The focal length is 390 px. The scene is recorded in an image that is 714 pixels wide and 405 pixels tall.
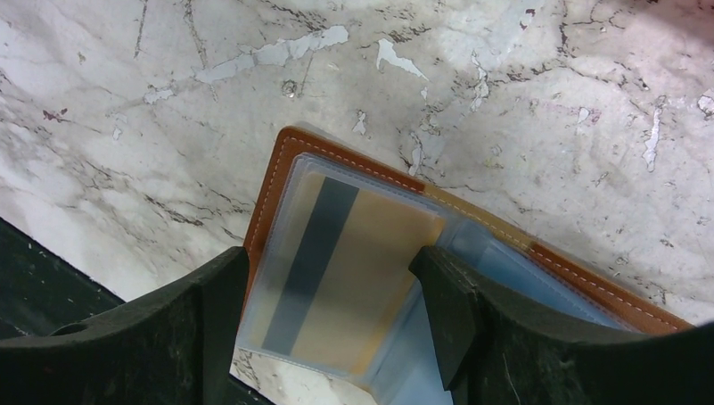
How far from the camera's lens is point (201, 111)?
0.513 ft

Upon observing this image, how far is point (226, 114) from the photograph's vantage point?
154mm

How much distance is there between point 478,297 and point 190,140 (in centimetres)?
13.0

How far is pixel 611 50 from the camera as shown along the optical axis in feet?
0.388

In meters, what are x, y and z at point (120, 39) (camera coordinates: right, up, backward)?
(-0.095, 0.066, -0.154)

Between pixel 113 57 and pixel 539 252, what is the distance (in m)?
0.185

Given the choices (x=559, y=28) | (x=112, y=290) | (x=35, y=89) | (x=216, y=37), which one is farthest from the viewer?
(x=112, y=290)

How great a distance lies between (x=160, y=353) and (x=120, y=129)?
5.03 inches

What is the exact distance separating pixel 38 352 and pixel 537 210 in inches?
5.51

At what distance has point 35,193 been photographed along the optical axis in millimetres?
192

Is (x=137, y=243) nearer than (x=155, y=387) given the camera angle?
No

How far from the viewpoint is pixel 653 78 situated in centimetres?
11.8

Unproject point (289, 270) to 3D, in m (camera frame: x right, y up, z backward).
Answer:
(-0.027, -0.027, -0.155)

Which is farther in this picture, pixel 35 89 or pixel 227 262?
pixel 35 89

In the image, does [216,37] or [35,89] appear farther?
[35,89]

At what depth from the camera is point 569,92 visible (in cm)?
12.4

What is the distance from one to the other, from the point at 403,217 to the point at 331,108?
0.048 meters

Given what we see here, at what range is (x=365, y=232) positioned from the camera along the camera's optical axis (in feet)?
0.478

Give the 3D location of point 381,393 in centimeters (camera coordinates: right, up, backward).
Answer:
(1.1, -8.6, -17.2)

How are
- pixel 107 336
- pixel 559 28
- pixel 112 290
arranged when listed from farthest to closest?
pixel 112 290 → pixel 559 28 → pixel 107 336

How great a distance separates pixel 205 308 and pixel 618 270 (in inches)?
5.50

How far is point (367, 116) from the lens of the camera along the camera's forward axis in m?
0.142

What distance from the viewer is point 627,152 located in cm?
12.6
